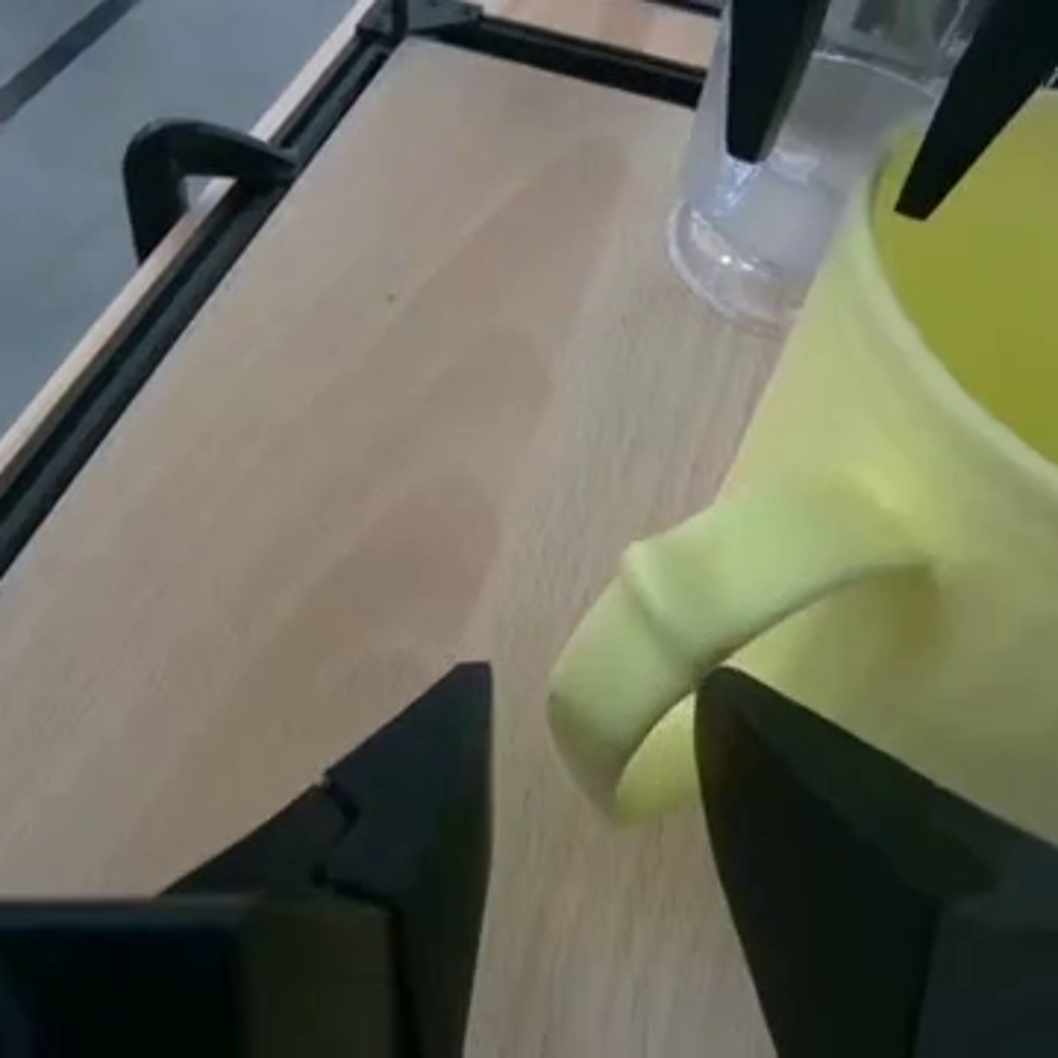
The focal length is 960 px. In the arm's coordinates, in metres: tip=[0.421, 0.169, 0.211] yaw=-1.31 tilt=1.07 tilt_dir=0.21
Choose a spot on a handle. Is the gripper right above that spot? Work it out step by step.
Handle: pixel (792, 539)
Going straight down, the gripper lands at: (599, 706)
Error right in the picture ≈ 0.014 m
Error up in the picture ≈ 0.002 m
Picture right, in the arm's axes = (cos(yaw), sin(yaw)) = (cos(-1.31), sin(-1.31)) = (0.258, -0.966)
Picture up, in the arm's axes = (-sin(yaw), cos(yaw)) = (0.966, 0.258)
Move = error right × picture right + error up × picture up = 0.014 × (0.258, -0.966) + 0.002 × (0.966, 0.258) = (0.006, -0.013) m
New position = tip + move = (0.421, 0.169) + (0.006, -0.013) = (0.427, 0.156) m
Distance to move = √(0.006² + (-0.013)²) = 0.014 m
Lined up (within 0.02 m)? 0.014 < 0.02, so yes
